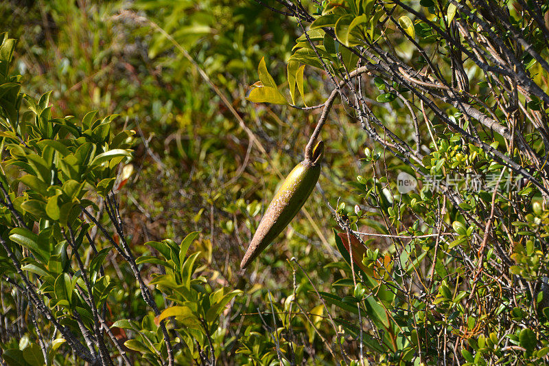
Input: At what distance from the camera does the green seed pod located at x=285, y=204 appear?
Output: 57.1cm
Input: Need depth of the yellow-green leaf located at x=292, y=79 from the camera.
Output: 60.0cm
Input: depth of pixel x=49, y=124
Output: 60.2cm
